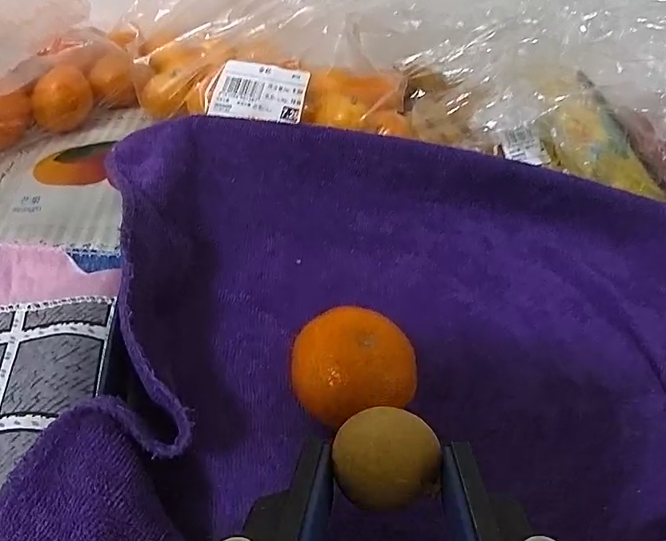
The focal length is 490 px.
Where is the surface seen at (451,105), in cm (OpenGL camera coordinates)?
(6.9, 10.2, -28.2)

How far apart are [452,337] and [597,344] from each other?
0.261 ft

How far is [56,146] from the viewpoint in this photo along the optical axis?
24.6 centimetres

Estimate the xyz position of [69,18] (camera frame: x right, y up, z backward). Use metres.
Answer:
(-0.154, 0.149, -0.229)

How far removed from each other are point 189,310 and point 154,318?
0.027 metres

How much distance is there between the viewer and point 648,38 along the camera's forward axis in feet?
0.816

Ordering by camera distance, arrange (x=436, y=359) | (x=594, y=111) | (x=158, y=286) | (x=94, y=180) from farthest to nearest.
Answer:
(x=594, y=111) → (x=94, y=180) → (x=436, y=359) → (x=158, y=286)

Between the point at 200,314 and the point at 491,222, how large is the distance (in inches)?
6.22

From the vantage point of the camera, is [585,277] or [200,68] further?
[200,68]

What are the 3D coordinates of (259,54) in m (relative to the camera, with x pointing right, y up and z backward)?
(-0.045, 0.127, -0.269)

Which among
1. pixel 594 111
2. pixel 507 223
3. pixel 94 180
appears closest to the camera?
pixel 94 180

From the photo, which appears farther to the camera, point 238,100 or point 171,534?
point 238,100

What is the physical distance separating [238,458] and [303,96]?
19.2 centimetres

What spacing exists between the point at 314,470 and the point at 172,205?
120 millimetres

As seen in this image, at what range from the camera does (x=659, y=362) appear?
0.674ft

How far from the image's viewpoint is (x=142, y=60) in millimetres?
280

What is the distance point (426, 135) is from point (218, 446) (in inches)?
8.07

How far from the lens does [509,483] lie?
152 millimetres

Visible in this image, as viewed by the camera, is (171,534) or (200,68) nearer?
(171,534)

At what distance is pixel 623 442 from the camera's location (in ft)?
0.565

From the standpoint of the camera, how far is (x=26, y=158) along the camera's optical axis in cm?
23.3

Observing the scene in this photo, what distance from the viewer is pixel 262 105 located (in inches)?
10.26

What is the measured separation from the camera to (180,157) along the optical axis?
19.7 cm
